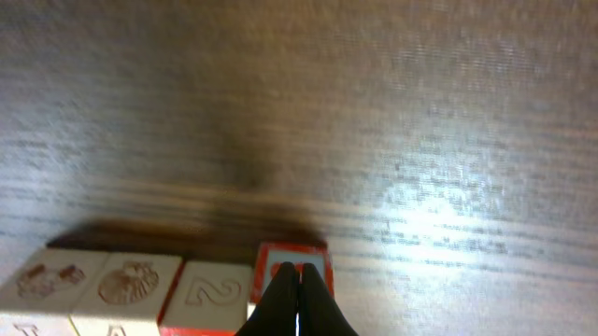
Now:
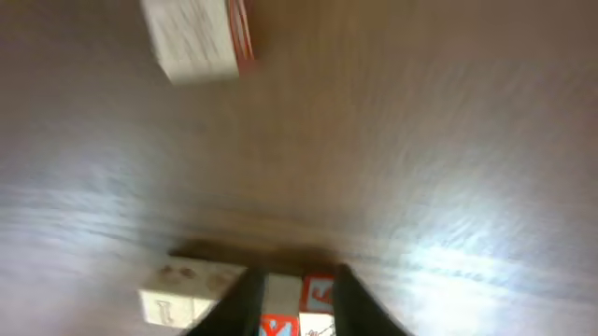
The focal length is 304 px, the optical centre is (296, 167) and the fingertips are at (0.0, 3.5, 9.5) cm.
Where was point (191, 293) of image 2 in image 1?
[68, 309]
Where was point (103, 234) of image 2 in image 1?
out of view
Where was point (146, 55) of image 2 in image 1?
out of view
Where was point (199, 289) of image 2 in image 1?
[83, 301]
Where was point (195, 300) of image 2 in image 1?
[75, 319]
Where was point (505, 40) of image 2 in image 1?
out of view
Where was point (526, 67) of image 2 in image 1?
out of view
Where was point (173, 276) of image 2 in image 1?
[45, 282]
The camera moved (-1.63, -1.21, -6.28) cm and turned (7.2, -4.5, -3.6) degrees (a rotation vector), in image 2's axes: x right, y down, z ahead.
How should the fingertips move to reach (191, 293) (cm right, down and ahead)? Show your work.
Same point in image 1: (68, 309)
Lens distortion: small
Without the rotation = (68, 309) rotated by (-7.2, 4.5, 3.6) degrees = (81, 334)
Shift in x = 81 - 191 = -110 px
Pixels from centre = 81 - 296 = -215 px
Depth = (focal length × move right - pixels from centre × move ahead) / shift = (304 × (-1.63) - (-215) × (-6.28)) / (-110) = (-495.52 - 1350.2) / (-110) = -1845.72 / (-110) = 16.8 cm
Right of the camera = (x - centre x) × depth / focal length = (191 - 296) × 16.8 / 304 = -5.8 cm
Down from the camera = (y - centre y) × depth / focal length = (293 - 167) × 16.8 / 304 = 7.0 cm
Offset = (right, down, depth) - fingertips = (-5.8, 7.0, 16.8) - (0.0, 3.5, 9.5) = (-5.8, 3.5, 7.3) cm
Between the fingers? no
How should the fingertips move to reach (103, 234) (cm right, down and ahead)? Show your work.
Same point in image 1: out of view, so can't triangulate
Depth by eye ≈ 19.4 cm
Right of the camera ≈ -12.5 cm
Down from the camera ≈ 4.4 cm
Offset = (right, down, depth) - fingertips = (-12.5, 4.4, 19.4) - (0.0, 3.5, 9.5) = (-12.5, 0.9, 9.9) cm
Between the fingers? no
